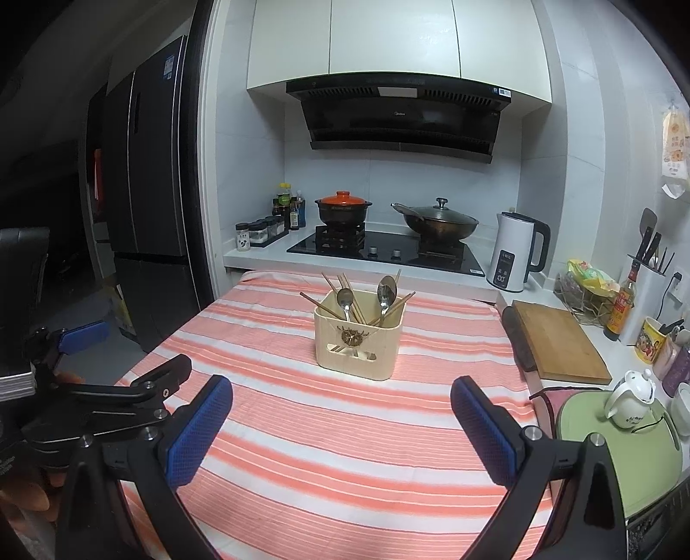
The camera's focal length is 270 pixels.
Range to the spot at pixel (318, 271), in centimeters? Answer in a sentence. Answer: The estimated depth of the spot at pixel (318, 271) from the camera is 89.5 cm.
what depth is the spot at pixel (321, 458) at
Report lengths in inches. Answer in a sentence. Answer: From where the picture was taken, the spot at pixel (321, 458) is about 13.5 in away.
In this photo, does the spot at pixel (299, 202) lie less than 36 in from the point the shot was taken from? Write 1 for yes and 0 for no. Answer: 0
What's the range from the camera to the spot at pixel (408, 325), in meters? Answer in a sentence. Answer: The spot at pixel (408, 325) has a depth from the camera of 0.666 m.
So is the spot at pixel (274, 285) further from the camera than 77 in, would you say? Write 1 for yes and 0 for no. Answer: 0
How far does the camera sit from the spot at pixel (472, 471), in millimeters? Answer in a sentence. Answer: The camera sees the spot at pixel (472, 471) at a depth of 303 mm.
